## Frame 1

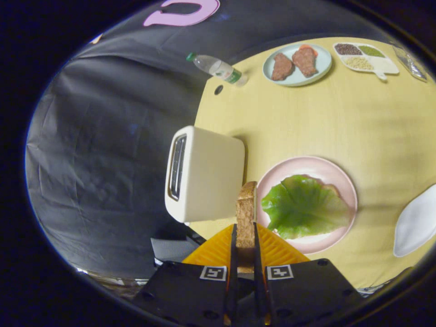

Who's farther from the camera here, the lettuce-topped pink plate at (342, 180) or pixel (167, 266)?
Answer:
the lettuce-topped pink plate at (342, 180)
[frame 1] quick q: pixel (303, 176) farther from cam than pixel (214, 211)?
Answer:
no
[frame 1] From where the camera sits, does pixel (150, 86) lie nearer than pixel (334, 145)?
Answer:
no
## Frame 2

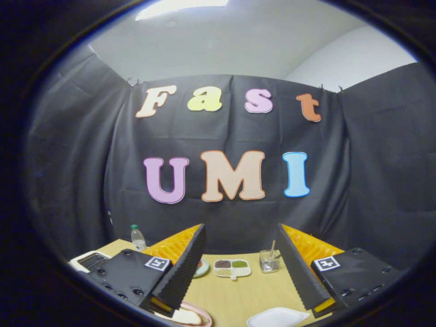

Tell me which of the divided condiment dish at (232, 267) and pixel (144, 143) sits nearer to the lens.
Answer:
the divided condiment dish at (232, 267)
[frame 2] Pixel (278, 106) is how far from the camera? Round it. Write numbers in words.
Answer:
ninety centimetres
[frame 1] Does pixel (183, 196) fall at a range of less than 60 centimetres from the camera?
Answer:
yes
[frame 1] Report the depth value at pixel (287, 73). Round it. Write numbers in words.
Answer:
twenty-nine centimetres
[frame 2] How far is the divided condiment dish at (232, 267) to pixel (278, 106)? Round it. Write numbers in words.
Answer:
one hundred twelve centimetres
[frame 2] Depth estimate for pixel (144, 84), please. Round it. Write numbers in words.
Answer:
one hundred six centimetres
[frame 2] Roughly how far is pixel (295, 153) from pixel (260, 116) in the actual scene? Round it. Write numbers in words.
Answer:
thirty-six centimetres
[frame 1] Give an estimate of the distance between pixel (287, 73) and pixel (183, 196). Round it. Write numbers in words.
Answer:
forty-one centimetres
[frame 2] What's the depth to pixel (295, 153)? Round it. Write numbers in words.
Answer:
eighty-three centimetres
